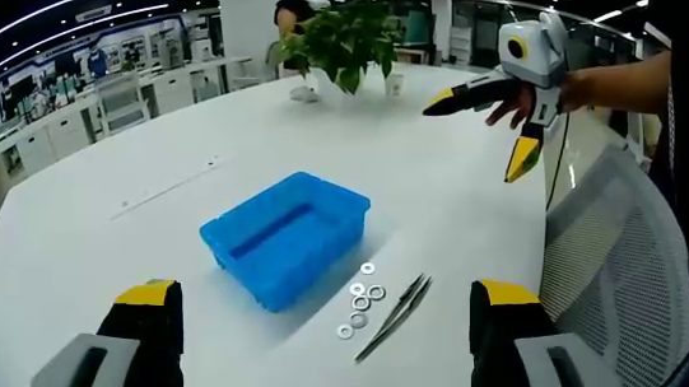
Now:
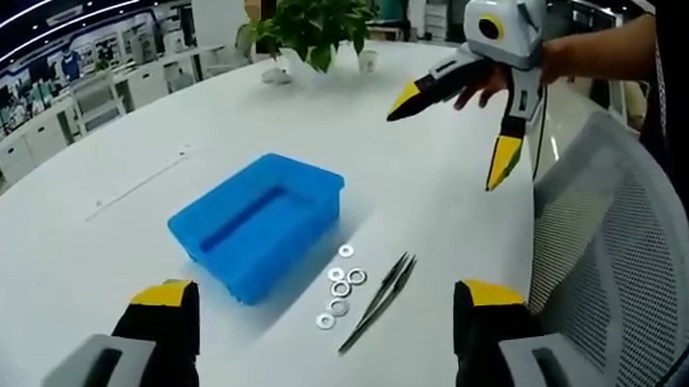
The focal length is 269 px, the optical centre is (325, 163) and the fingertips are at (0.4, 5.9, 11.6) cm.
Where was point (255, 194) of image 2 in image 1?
[284, 209]
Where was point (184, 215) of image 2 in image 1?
[215, 224]
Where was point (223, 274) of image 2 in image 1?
[250, 282]
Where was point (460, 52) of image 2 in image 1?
[494, 71]
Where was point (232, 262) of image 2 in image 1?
[260, 272]
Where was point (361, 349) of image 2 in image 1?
[377, 358]
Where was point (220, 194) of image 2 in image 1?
[252, 206]
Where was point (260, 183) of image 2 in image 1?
[290, 199]
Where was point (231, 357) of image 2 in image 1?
[250, 360]
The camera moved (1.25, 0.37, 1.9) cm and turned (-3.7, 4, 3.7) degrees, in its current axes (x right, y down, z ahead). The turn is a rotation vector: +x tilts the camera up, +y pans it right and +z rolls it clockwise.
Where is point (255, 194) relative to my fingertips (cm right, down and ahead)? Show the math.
Match in image 1: (284, 209)
Lens distortion: too large to triangulate
Depth by eye ≈ 34.1 cm
Right of the camera ≈ -9.1 cm
Down from the camera ≈ 4.0 cm
From the fingertips = (right, down, depth) - fingertips = (-9.1, 4.0, 34.1) - (0.4, 5.9, 11.6) = (-9.5, -1.9, 22.5) cm
Would closing now pinch that exact spot? no
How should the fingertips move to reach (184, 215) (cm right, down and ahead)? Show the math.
Match in image 1: (215, 224)
Lens distortion: too large to triangulate
Depth by eye ≈ 25.7 cm
Right of the camera ≈ -15.2 cm
Down from the camera ≈ 5.6 cm
From the fingertips = (right, down, depth) - fingertips = (-15.2, 5.6, 25.7) - (0.4, 5.9, 11.6) = (-15.6, -0.3, 14.1) cm
Would closing now pinch that exact spot? no
